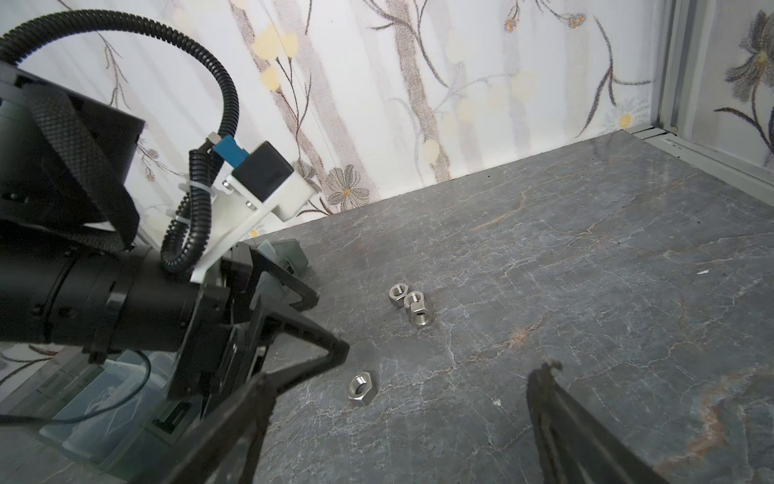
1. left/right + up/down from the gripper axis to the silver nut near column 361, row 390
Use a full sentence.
Aligning the claw with the silver nut near column 361, row 390 in gripper coordinates takes 3.2 cm left and 15.0 cm down.
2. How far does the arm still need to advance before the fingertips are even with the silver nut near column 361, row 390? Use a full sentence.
Moving straight along its axis, the tool tip reaches the level of the silver nut near column 361, row 390 after 10.7 cm.
